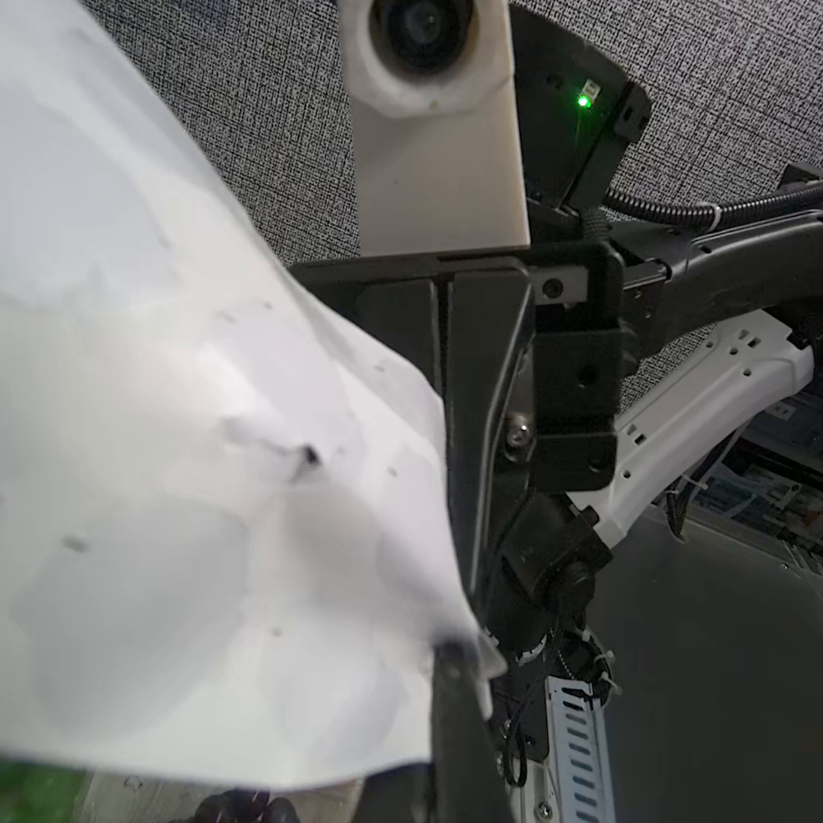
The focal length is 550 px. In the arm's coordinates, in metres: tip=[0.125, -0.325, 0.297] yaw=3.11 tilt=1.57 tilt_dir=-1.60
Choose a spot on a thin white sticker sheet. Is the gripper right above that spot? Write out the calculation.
Thin white sticker sheet: pixel (120, 411)
Spot straight below the gripper: (421, 672)
Offset right in the picture ≈ -0.046 m
Offset up in the picture ≈ -0.022 m, ignoring height (the point only appears above the landing spot because of the viewpoint)
Picture right, in the arm's axes = (cos(yaw), sin(yaw)) = (cos(3.11), sin(3.11)) = (-1.000, 0.032)
Picture up, in the arm's axes = (-sin(yaw), cos(yaw)) = (-0.032, -1.000)
Move = offset right × picture right + offset up × picture up = -0.046 × (-1.000, 0.032) + (-0.022) × (-0.032, -1.000) = (0.047, 0.021) m
Target = tip + move = (0.125, -0.325) + (0.047, 0.021) = (0.172, -0.304) m
Distance to move = √(0.047² + 0.021²) = 0.051 m
Lined up (within 0.02 m)? 0.051 ≥ 0.02, so no
